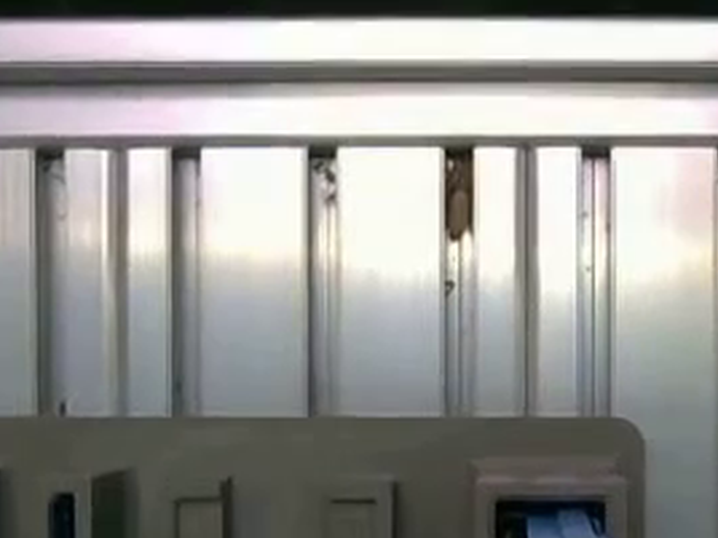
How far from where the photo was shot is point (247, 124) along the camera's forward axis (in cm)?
32.5

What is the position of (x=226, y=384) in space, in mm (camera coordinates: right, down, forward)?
(-38, 34, 319)

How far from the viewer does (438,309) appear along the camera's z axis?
31.2 centimetres

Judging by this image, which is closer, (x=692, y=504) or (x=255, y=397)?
(x=692, y=504)

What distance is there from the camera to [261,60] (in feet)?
1.066

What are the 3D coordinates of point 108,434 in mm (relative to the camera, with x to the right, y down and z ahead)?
(-70, 48, 313)

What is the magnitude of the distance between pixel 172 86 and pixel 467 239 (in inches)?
3.82

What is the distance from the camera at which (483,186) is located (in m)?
0.314

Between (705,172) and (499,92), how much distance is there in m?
0.065

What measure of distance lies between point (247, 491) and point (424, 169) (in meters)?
0.106

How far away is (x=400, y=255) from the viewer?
31.6 centimetres

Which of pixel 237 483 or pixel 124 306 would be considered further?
pixel 124 306

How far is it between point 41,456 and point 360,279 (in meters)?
0.104

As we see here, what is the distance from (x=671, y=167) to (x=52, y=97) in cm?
18.2

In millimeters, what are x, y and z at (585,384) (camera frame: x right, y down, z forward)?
(66, 34, 305)

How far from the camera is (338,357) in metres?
0.315

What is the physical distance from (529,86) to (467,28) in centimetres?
2.5

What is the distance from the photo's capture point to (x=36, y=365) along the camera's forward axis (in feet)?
1.072

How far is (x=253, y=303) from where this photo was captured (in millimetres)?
320

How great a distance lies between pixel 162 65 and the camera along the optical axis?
1.080 ft

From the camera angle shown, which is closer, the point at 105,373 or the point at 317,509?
the point at 317,509
